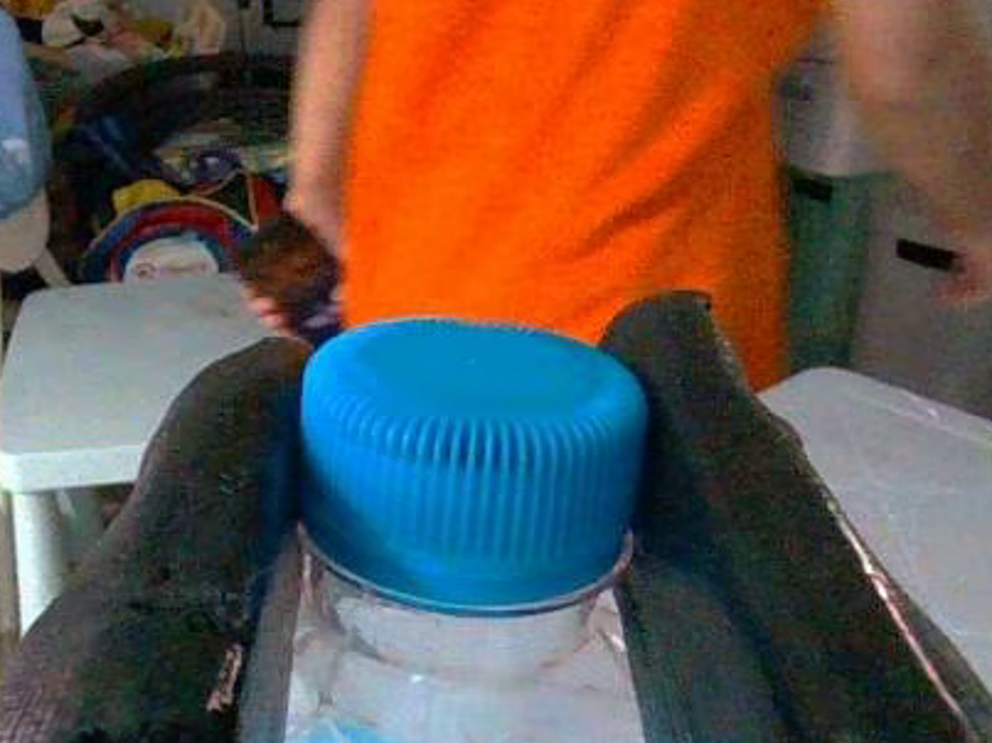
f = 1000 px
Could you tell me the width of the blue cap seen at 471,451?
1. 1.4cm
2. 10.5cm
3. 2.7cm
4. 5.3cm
3
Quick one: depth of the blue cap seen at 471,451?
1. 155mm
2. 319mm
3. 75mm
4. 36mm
3
